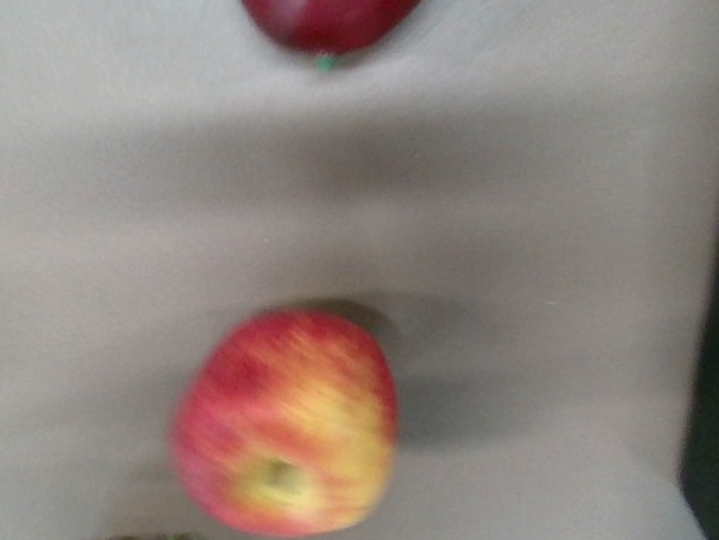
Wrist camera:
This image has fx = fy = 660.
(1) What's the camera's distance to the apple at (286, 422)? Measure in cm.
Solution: About 18.9 centimeters from the camera.
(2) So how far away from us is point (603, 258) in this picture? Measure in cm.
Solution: 24.1 centimeters, roughly.
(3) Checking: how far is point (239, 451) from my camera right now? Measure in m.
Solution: Estimated at 0.192 meters.
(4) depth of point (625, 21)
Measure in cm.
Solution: Somewhere near 21.4 centimeters.
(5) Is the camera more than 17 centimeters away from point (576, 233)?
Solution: yes
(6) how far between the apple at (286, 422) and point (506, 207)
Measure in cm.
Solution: Just about 10.7 centimeters.
